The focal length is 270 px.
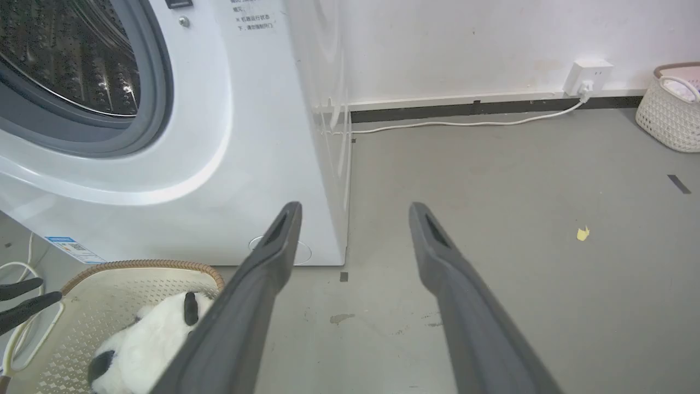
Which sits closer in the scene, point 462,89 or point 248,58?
point 248,58

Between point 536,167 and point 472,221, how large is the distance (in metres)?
0.261

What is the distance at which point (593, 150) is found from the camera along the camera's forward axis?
69.7 centimetres

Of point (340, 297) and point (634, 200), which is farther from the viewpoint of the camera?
point (634, 200)

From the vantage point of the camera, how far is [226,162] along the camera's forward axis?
0.329m

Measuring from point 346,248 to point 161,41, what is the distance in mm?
463

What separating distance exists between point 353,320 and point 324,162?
30.7 cm

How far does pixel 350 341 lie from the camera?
461 mm

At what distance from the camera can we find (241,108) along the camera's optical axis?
0.895ft

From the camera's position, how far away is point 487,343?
0.059 metres

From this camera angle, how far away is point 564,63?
722mm

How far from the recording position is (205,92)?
0.925 ft

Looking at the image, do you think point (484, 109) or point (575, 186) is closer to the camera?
point (575, 186)

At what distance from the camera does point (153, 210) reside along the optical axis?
411 mm

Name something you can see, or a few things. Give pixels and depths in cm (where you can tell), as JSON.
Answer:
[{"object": "socket", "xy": [587, 76], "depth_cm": 71.3}, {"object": "toy", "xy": [148, 333], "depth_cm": 37.5}, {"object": "white cable", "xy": [464, 123]}]

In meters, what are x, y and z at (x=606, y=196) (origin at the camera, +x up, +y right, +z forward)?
(-0.005, 0.597, 0.595)

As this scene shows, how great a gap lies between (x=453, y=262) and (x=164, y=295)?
0.588 m

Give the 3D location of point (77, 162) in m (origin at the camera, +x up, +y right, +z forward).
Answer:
(0.046, -0.393, 0.371)
